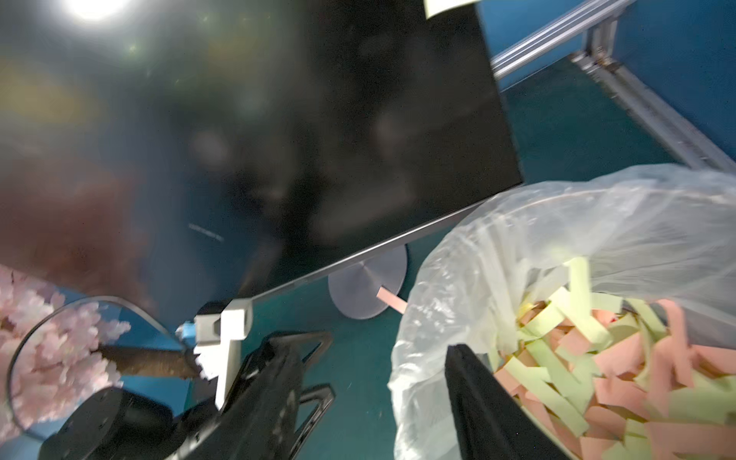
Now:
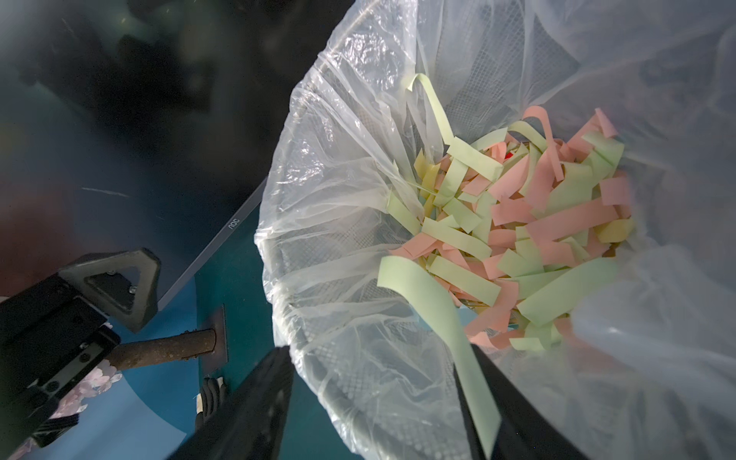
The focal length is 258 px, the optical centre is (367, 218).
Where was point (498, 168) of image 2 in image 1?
[603, 334]
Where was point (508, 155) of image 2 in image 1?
[612, 321]
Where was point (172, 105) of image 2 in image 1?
[309, 186]
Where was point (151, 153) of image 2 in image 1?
[266, 214]
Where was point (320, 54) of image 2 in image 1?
[491, 214]
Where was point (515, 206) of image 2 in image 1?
[628, 391]
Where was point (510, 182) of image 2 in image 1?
[619, 358]
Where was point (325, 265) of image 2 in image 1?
[446, 422]
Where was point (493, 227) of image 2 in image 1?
[596, 402]
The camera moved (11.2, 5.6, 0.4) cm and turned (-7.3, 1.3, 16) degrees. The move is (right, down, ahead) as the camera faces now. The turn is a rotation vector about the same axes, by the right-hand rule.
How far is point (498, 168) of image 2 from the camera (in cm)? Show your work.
In image 1: (603, 334)
Lens distortion: small
With the camera's turn undone = (603, 334) rotated by (7.3, -1.3, -16) degrees = (603, 231)
Shift in x = 603 - 498 = 105 px
Pixels from centre = 603 - 367 = 236 px
Depth = (focal length * move right - pixels from centre * move ahead) / shift = (258 * 11.2 - 236 * 0.4) / 105 = (2889.6 - 94.4) / 105 = 2795.2 / 105 = 26.6 cm
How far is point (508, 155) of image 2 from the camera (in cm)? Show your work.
In image 1: (612, 321)
Lens distortion: small
With the camera's turn undone = (612, 321) rotated by (7.3, -1.3, -16) degrees = (609, 217)
Shift in x = 609 - 508 = 101 px
Pixels from centre = 609 - 367 = 242 px
Depth = (focal length * move right - pixels from centre * move ahead) / shift = (258 * 11.2 - 242 * 0.4) / 101 = (2889.6 - 96.8) / 101 = 2792.8 / 101 = 27.7 cm
